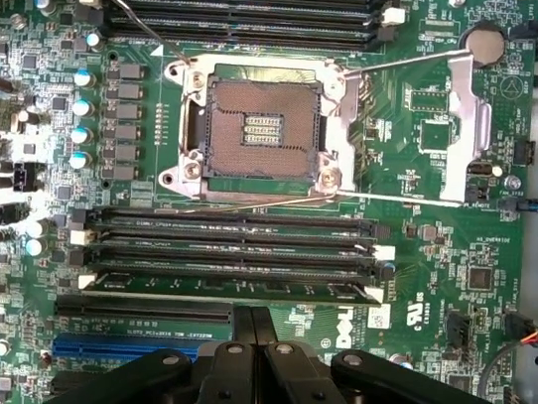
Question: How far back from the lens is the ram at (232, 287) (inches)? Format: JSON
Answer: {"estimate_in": 7.5}

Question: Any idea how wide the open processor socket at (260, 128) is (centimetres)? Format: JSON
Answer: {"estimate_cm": 5.8}

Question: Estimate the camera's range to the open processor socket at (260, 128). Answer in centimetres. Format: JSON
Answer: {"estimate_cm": 20.5}

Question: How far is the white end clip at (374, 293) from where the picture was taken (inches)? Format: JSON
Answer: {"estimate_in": 7.3}

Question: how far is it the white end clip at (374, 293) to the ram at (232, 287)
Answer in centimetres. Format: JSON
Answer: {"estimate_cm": 6.8}

